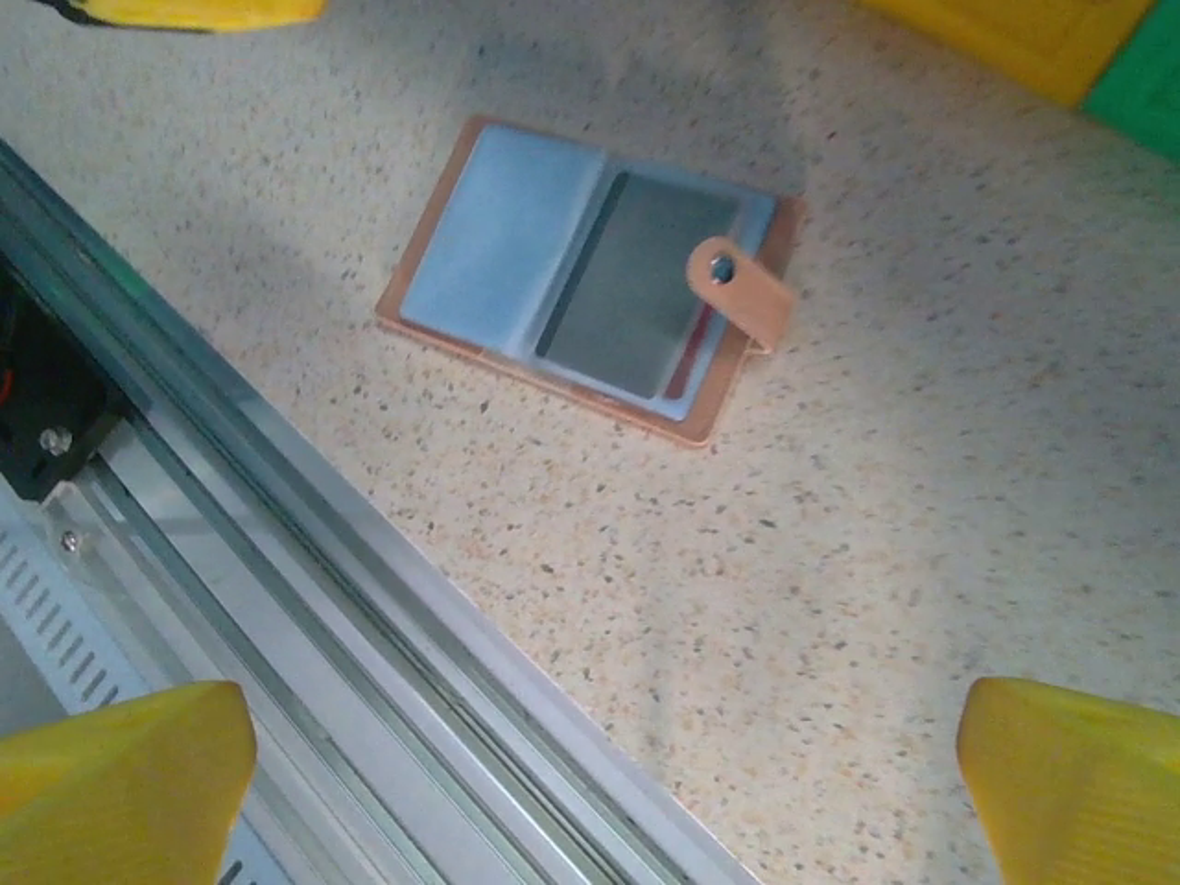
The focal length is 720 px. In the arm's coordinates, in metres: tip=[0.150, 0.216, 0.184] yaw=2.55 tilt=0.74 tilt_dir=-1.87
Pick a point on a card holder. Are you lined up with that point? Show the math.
Card holder: at (546, 268)
Going straight down, the gripper lands at: (727, 659)
Error right in the image ≈ -0.065 m
Error up in the image ≈ 0.155 m
Image right, in the arm's axes = (cos(yaw), sin(yaw)) = (cos(2.55), sin(2.55)) = (-0.830, 0.558)
Image up, in the arm's axes = (-sin(yaw), cos(yaw)) = (-0.558, -0.830)
Move = error right × image right + error up × image up = -0.065 × (-0.830, 0.558) + 0.155 × (-0.558, -0.830) = (-0.033, -0.165) m
New position = tip + move = (0.150, 0.216) + (-0.033, -0.165) = (0.117, 0.051) m
Distance to move = √((-0.033)² + (-0.165)²) = 0.168 m
Lined up (within 0.02 m)? 0.168 ≥ 0.02, so no
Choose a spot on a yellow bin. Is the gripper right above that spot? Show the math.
Yellow bin: at (1055, 45)
Going straight down, the gripper lands at: (727, 659)
Error right in the image ≈ 0.119 m
Error up in the image ≈ 0.193 m
Image right, in the arm's axes = (cos(yaw), sin(yaw)) = (cos(2.55), sin(2.55)) = (-0.830, 0.558)
Image up, in the arm's axes = (-sin(yaw), cos(yaw)) = (-0.558, -0.830)
Move = error right × image right + error up × image up = 0.119 × (-0.830, 0.558) + 0.193 × (-0.558, -0.830) = (-0.206, -0.094) m
New position = tip + move = (0.150, 0.216) + (-0.206, -0.094) = (-0.056, 0.122) m
Distance to move = √((-0.206)² + (-0.094)²) = 0.226 m
Lined up (within 0.02 m)? 0.226 ≥ 0.02, so no
